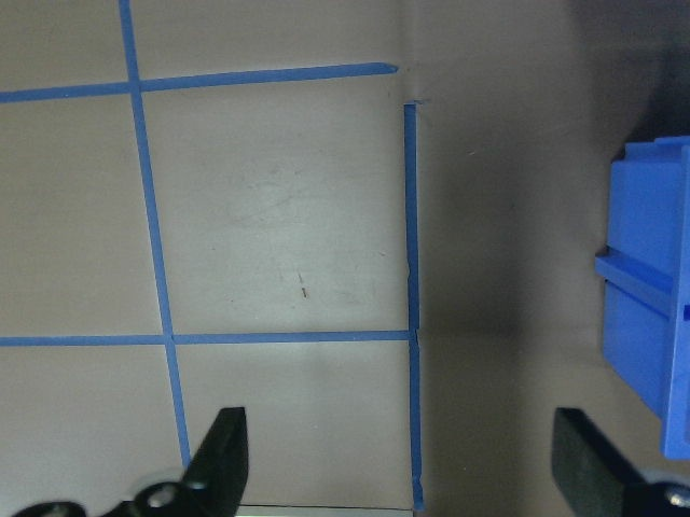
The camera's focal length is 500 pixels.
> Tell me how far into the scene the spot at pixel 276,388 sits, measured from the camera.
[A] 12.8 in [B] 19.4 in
[B] 19.4 in
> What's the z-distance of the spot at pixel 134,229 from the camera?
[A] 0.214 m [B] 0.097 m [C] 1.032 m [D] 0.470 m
[D] 0.470 m
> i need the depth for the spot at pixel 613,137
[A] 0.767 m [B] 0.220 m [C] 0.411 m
[C] 0.411 m
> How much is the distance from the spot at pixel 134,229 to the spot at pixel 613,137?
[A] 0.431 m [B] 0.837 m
[A] 0.431 m
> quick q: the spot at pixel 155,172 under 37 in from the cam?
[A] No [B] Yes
[B] Yes
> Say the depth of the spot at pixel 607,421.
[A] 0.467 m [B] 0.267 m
[A] 0.467 m
